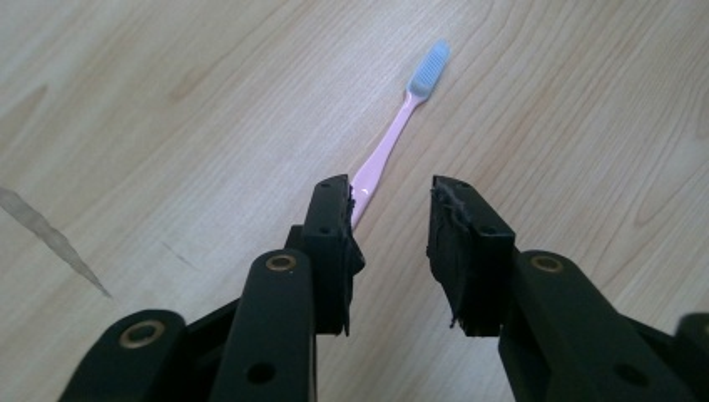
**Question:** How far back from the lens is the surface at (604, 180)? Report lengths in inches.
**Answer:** Approx. 7.2 inches

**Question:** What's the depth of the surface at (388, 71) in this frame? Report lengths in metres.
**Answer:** Approx. 0.184 metres

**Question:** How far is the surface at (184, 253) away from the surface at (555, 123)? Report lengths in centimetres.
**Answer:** Approx. 19.5 centimetres

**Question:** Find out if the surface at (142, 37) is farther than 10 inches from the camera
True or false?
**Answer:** False

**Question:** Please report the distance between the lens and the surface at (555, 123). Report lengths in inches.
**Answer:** Approx. 7.3 inches

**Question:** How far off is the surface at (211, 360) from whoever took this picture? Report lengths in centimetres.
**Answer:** Approx. 6.5 centimetres

